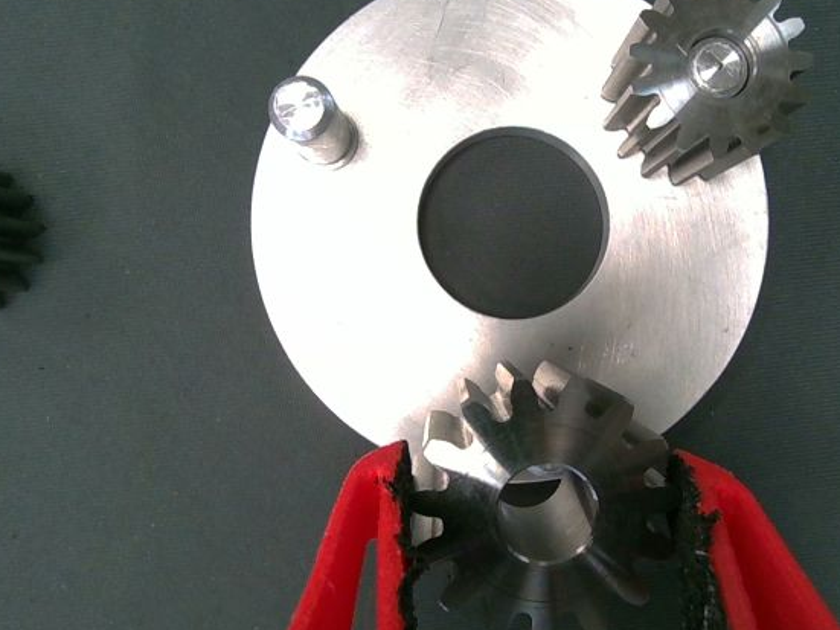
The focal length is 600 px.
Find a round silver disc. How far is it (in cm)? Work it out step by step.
Pixel: (465, 52)
Edges: (252, 211), (764, 189)
Span in pixels = sqrt((764 - 252)^2 + (211 - 189)^2) = 512 px
Physical span ≈ 13.3 cm
Depth = focal length * physical span / span in pixels = 600 * 13.3 / 512 = 15.6 cm
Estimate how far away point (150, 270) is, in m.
0.156
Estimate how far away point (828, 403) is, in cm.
16.5
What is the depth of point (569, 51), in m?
0.153
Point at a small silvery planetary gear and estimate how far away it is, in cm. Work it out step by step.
Pixel: (703, 89)
Edges: (627, 37), (787, 125)
Span in pixels = sqrt((787 - 627)^2 + (125 - 37)^2) = 183 px
Physical span ≈ 4.0 cm
Depth = focal length * physical span / span in pixels = 600 * 4.0 / 183 = 13.1 cm
